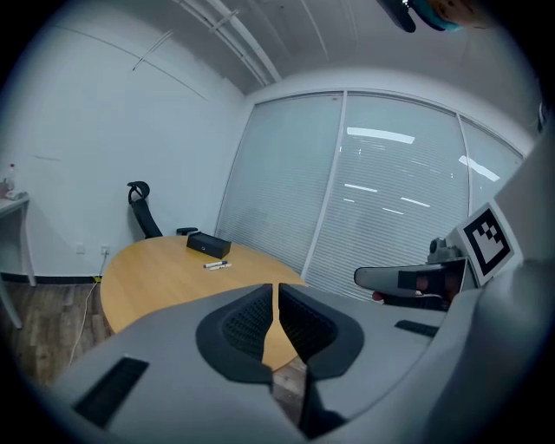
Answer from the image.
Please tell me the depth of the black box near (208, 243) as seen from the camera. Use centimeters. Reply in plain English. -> In camera coordinates, the black box near (208, 243) has a depth of 78.3 cm.
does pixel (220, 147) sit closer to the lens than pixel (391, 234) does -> No.
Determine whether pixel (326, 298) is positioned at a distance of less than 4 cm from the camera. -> No.
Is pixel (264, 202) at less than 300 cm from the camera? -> Yes.
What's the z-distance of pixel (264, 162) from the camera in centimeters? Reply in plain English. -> Along the camera's viewing axis, pixel (264, 162) is 133.9 cm out.
